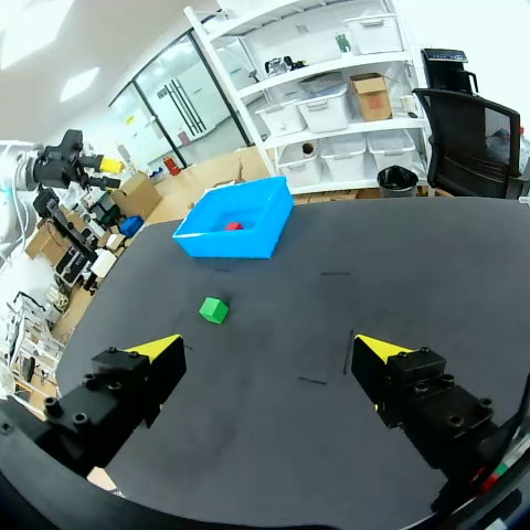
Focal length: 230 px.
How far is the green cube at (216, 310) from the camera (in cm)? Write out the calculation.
Physical span ≈ 4.7 cm
Endpoints: (201, 303), (227, 316)
Span in the image = √((227 − 201)² + (316 − 303)²) = 29 px
Distance from the camera = focal length × physical span ÷ span in the image = 230 × 4.7 ÷ 29 = 37.3 cm
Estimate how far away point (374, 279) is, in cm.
30.7
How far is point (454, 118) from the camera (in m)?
0.57
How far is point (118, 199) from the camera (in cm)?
269.6
